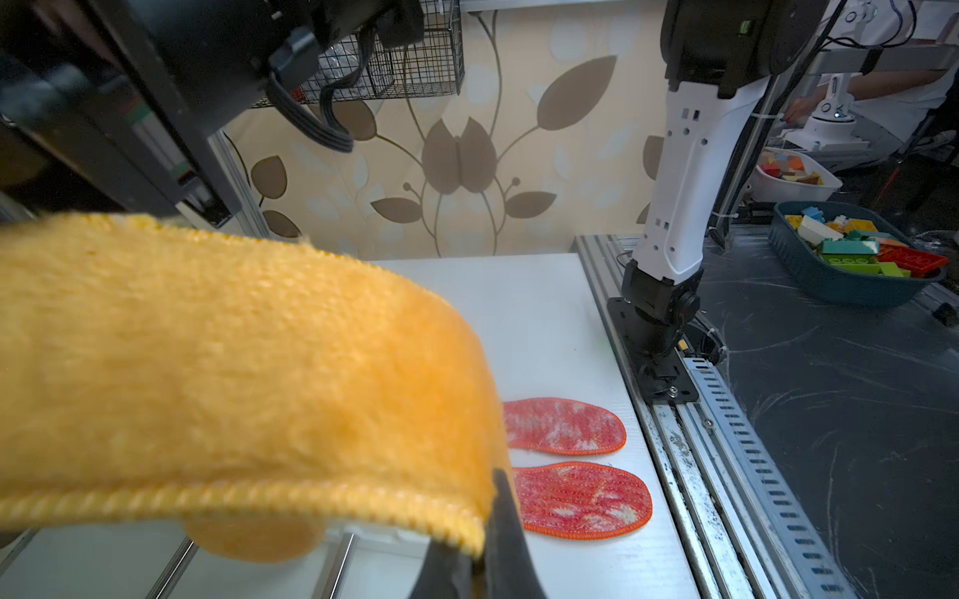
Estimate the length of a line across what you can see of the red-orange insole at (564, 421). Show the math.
True size ~ 7.0 cm
Edges: (561, 454), (567, 399)
Apparent size = sqrt((567 - 561)**2 + (454 - 399)**2) = 55 px
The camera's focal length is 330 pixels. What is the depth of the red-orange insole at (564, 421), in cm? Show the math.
Distance = focal length * true size / apparent size = 330 * 7.0 / 55 = 42.0 cm
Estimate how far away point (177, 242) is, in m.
0.066
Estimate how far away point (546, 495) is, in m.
0.370
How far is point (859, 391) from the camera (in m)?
0.443
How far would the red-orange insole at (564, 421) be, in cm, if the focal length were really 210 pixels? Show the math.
Distance = focal length * true size / apparent size = 210 * 7.0 / 55 = 26.7 cm
